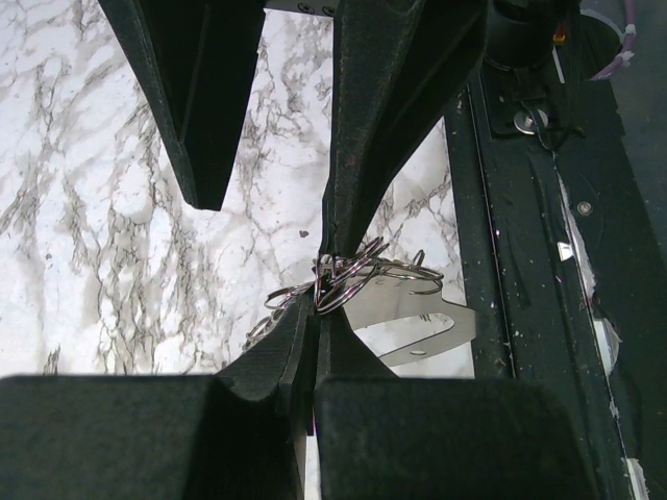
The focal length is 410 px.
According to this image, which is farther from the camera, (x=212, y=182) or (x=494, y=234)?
(x=494, y=234)

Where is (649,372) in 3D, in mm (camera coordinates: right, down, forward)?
(227, 85, 294)

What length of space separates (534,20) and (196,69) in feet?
1.143

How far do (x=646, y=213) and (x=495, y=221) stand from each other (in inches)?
4.72

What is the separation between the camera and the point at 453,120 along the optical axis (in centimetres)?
40.8

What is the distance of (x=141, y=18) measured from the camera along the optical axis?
0.104 metres

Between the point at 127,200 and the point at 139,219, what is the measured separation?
3.1 cm

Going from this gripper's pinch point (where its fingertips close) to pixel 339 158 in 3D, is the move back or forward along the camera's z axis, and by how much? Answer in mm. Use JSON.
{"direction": "back", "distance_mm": 45}

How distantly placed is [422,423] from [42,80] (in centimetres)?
68.5

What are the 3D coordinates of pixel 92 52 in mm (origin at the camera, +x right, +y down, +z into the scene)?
(-327, -270, 539)

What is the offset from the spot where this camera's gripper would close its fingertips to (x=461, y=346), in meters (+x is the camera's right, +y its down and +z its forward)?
(0.106, 0.054, 0.175)

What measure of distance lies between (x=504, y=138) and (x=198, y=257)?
0.315 meters

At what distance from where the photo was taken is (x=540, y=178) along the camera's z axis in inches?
14.38

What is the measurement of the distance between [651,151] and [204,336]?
427mm

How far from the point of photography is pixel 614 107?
376mm

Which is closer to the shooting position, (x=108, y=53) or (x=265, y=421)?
(x=265, y=421)

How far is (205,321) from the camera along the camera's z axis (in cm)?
36.8

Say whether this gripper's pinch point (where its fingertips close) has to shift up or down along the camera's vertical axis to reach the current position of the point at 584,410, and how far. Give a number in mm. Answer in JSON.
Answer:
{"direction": "down", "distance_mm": 95}

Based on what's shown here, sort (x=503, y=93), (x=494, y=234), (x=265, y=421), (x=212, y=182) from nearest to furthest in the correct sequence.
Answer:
(x=265, y=421) < (x=212, y=182) < (x=494, y=234) < (x=503, y=93)

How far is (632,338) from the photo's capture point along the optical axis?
304 millimetres

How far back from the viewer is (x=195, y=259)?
39.4 centimetres

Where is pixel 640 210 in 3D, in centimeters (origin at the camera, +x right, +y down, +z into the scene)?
(25.3, -3.7, 33.7)

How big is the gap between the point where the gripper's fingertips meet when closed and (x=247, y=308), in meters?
0.231

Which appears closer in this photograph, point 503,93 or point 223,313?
point 223,313

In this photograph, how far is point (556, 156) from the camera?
0.368 meters

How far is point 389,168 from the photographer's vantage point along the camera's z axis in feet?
0.395

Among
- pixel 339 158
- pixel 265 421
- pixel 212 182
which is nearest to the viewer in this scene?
pixel 265 421
